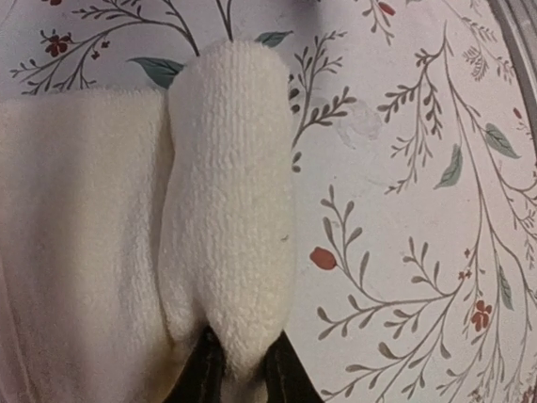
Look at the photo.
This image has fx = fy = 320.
[INFO] sideways alignment to the cream towel seen at [228, 253]: left by 4 millimeters
[INFO] depth to the cream towel seen at [228, 253]: 76 millimeters
[INFO] Vertical direction from the gripper's centerline to the cream towel seen at [228, 253] in wrist view: up
